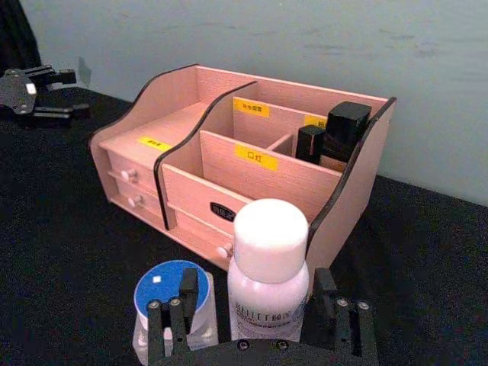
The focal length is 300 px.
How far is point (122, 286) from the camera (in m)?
0.284
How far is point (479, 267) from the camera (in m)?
0.295
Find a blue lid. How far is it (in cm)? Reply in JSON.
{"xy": [160, 282], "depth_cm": 22.2}
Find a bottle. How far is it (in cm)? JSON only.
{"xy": [268, 271], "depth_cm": 13.7}
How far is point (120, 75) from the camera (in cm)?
70.2
